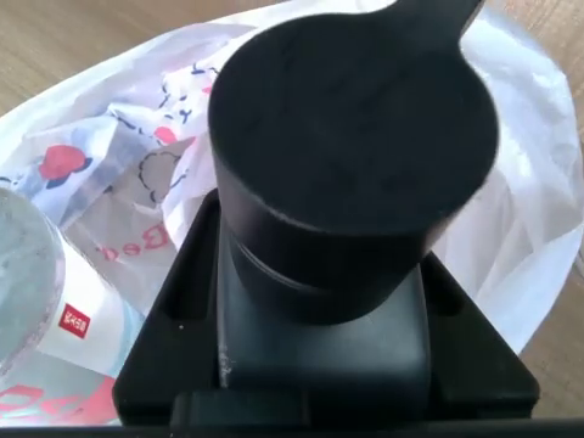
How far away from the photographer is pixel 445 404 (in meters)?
0.071

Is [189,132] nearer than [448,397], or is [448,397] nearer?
[448,397]

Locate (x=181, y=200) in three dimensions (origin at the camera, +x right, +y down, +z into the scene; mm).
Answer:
(-69, -12, 244)

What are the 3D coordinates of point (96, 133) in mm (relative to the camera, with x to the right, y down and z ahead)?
(-118, -52, 229)

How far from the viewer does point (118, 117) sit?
0.753 feet

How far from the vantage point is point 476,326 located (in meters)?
0.085

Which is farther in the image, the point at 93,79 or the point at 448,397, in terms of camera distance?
the point at 93,79

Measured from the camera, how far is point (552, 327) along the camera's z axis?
0.822 feet

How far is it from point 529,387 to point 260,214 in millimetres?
61

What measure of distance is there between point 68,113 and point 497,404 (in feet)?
0.780

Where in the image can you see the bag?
[529,183]

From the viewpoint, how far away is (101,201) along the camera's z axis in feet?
0.855

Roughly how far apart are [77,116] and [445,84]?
226mm

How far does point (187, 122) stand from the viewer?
233 mm

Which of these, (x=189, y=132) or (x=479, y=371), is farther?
(x=189, y=132)

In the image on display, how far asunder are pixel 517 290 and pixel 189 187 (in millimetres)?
183

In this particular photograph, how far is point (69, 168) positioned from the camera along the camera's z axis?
0.227 meters

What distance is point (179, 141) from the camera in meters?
0.248
